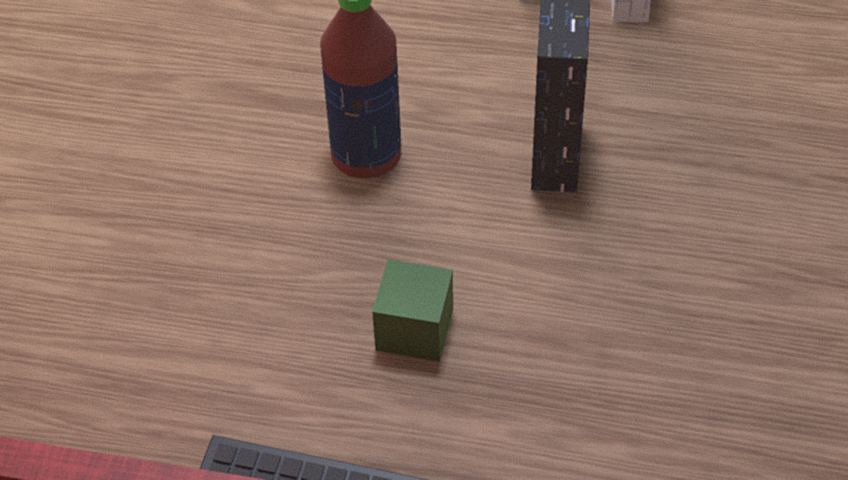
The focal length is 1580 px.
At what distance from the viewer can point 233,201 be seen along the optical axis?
150.4 centimetres

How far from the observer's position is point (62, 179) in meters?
1.53

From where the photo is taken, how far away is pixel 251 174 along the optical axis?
5.003 feet

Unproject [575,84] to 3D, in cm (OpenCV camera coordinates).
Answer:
(13.3, -13.7, 138.8)

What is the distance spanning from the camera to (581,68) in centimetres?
137.2

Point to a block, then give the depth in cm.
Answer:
(413, 310), 134.7 cm

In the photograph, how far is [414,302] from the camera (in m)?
1.35

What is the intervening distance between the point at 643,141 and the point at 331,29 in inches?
13.33

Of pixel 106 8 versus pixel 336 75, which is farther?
pixel 106 8

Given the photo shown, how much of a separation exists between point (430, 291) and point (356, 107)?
196 millimetres

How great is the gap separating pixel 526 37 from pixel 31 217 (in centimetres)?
53.2

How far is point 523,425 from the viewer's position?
1.34 metres

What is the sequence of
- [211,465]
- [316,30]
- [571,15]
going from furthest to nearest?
1. [316,30]
2. [571,15]
3. [211,465]

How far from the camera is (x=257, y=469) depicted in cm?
130.1

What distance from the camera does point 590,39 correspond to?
163.1cm

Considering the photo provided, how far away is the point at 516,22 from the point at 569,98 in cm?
26.9

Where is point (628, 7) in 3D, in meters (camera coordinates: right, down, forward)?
(0.211, -0.240, 1.629)
